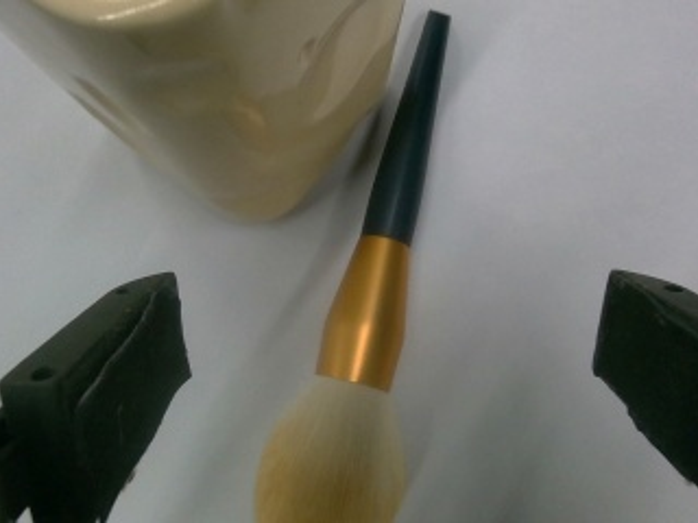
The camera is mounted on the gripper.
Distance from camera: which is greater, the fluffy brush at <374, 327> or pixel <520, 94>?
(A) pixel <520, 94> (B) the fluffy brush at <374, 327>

(A)

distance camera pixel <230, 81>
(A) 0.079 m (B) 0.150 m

(A)

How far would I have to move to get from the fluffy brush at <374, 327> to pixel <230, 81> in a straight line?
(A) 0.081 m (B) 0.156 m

(A)

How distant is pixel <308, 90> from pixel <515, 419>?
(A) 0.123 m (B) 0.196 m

(A)

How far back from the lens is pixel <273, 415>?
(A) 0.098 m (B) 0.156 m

(B)

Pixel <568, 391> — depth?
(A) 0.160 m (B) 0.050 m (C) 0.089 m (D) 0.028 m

(A)

